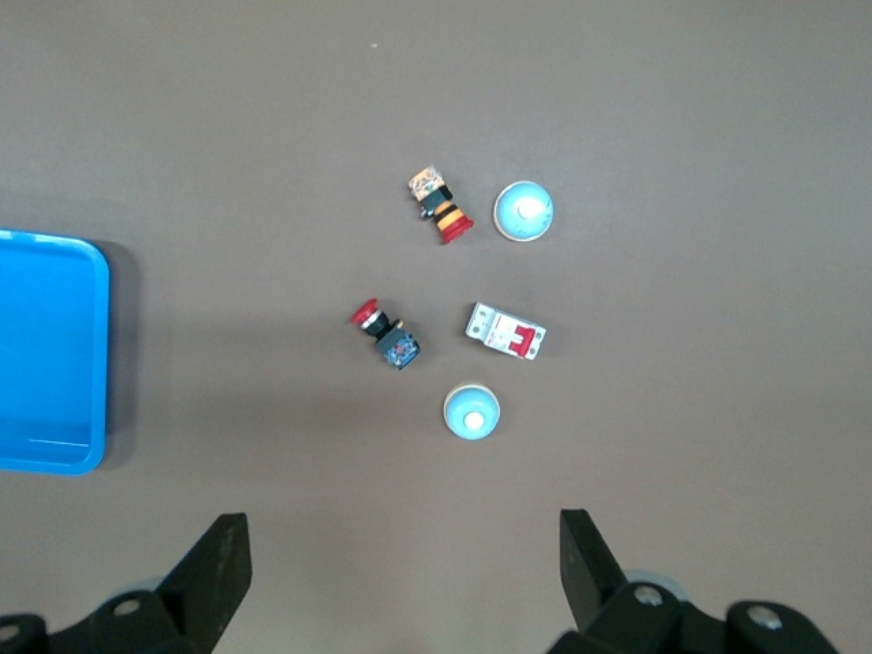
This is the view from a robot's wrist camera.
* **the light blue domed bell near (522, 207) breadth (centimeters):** 5.9
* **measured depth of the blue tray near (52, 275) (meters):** 0.574
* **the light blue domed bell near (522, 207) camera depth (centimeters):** 53.8
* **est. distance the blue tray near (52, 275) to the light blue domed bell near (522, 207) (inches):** 20.3
